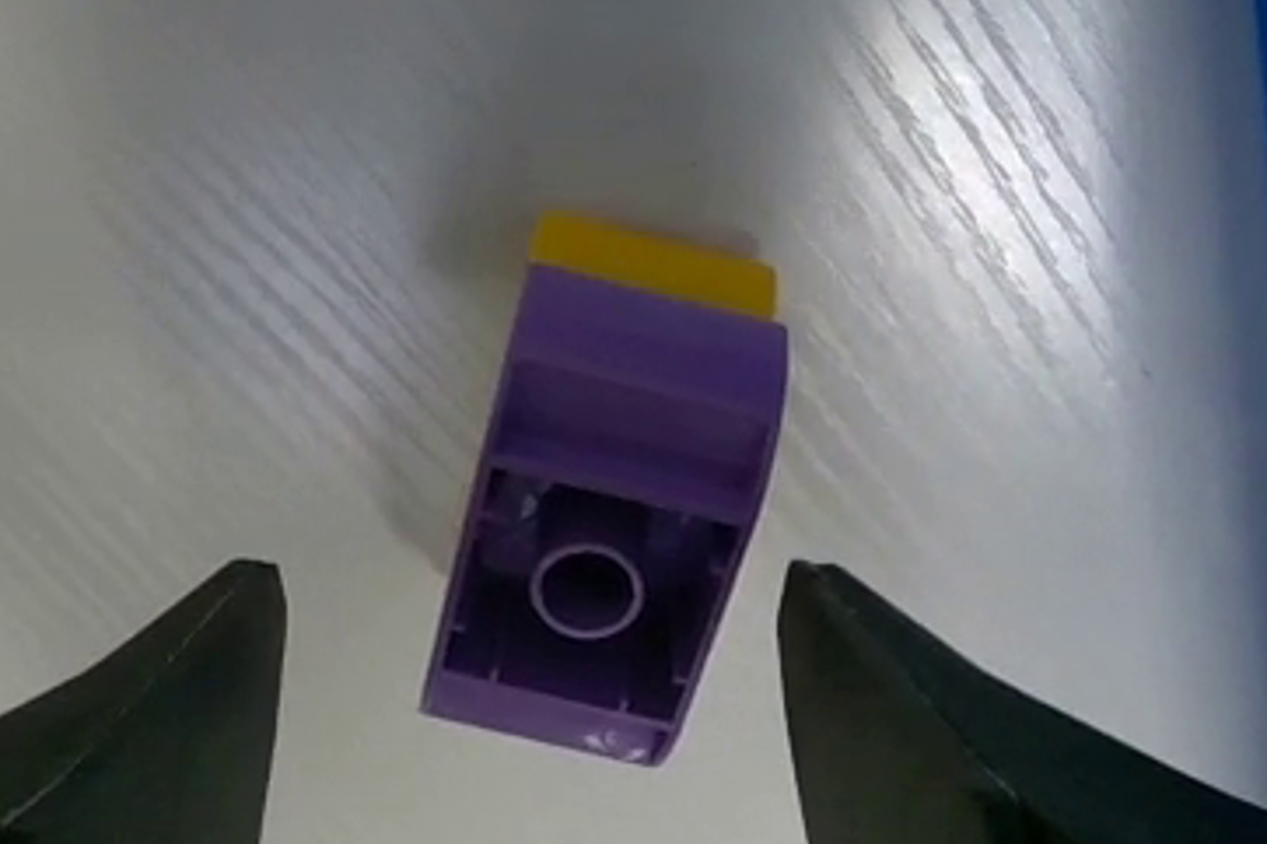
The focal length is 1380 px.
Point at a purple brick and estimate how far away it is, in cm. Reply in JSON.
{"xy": [642, 404], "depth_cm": 15.3}
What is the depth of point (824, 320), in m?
0.186
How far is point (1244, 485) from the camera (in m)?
0.192
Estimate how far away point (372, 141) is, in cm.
17.9
